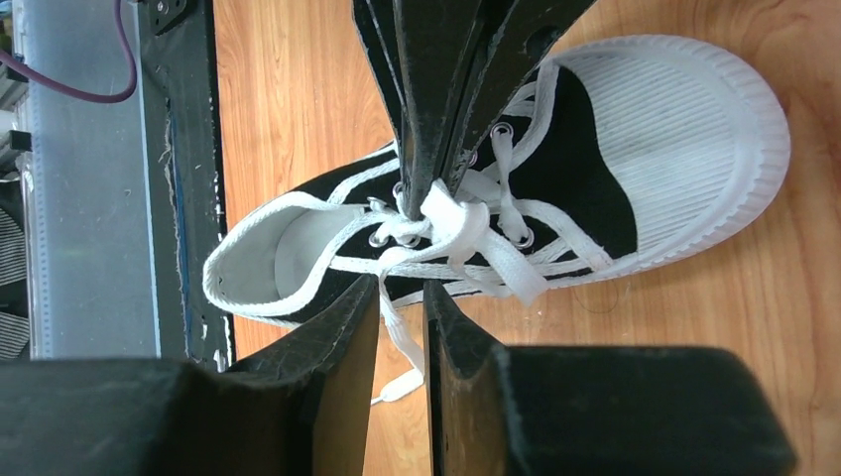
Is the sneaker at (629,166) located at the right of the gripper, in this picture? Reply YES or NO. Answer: YES
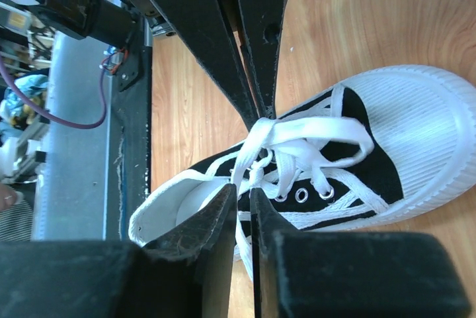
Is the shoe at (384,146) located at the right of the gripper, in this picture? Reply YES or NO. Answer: YES
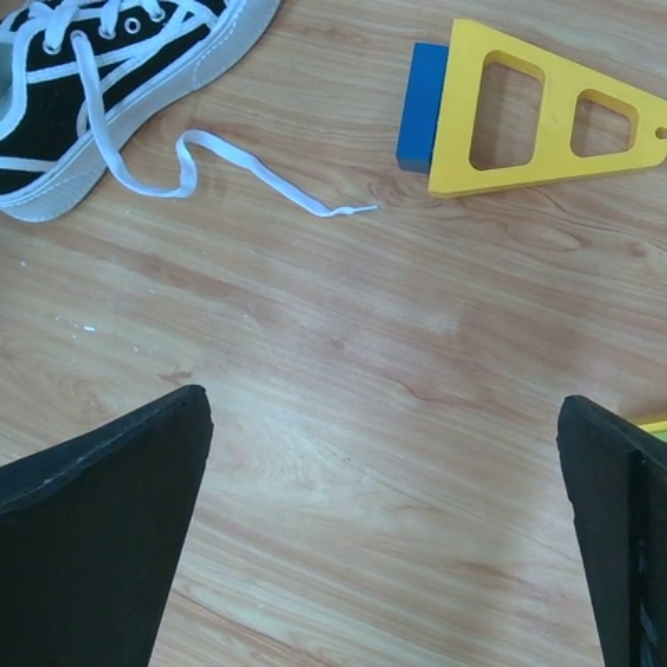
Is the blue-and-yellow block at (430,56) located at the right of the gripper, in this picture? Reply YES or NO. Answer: YES
